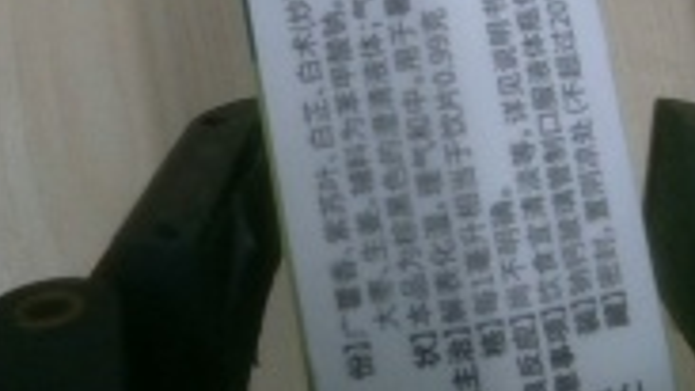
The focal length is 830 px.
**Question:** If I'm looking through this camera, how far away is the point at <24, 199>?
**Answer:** 16.1 centimetres

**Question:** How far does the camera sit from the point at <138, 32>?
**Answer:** 15.9 centimetres

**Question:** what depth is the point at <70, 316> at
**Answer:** 7.0 centimetres

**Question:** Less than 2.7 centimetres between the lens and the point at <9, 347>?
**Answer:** no

